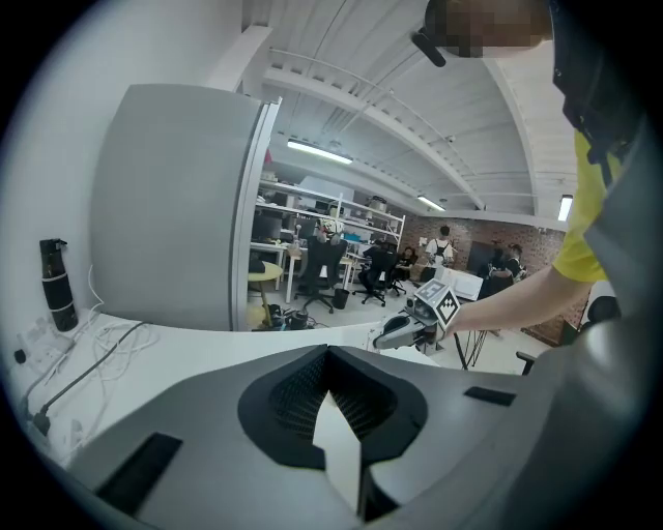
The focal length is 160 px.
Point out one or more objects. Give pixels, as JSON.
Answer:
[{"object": "tall grey cabinet", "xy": [175, 206]}]

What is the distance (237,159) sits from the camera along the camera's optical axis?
368 mm

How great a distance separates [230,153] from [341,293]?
2158 millimetres

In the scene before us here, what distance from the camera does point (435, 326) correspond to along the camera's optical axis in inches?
10.12

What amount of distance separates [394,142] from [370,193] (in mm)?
1767

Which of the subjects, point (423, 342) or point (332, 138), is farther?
point (332, 138)

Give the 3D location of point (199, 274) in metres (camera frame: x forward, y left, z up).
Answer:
(0.392, 0.402, -0.030)

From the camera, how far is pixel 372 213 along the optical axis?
12.128 feet

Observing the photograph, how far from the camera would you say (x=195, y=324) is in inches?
16.10

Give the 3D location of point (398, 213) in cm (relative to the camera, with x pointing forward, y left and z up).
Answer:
(466.2, -212.4, 164.6)

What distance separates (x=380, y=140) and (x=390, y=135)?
24.3cm

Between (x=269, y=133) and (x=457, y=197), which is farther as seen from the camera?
(x=457, y=197)

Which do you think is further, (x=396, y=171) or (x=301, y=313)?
(x=396, y=171)

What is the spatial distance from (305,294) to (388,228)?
9.552ft

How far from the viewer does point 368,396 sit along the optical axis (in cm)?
6.2

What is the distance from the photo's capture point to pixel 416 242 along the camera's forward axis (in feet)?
15.544

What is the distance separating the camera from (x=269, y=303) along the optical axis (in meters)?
2.099

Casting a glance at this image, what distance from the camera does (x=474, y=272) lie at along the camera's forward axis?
290.0 cm
